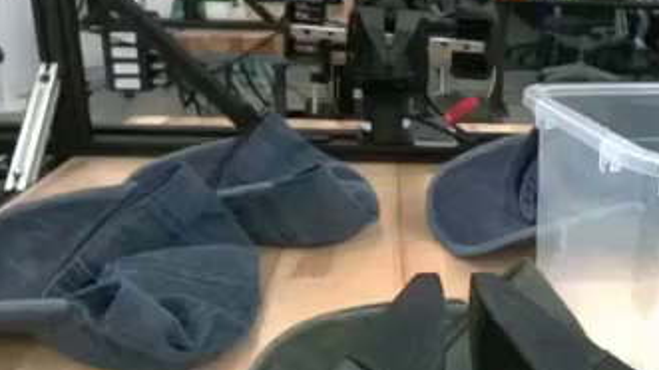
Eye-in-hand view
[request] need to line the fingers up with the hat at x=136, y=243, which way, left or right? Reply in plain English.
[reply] The hat at x=136, y=243? left.
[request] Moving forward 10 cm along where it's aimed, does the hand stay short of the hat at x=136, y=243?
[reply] Yes.
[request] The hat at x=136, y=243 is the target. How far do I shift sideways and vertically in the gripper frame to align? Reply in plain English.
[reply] Move 19.9 cm to the left and 13.0 cm down.
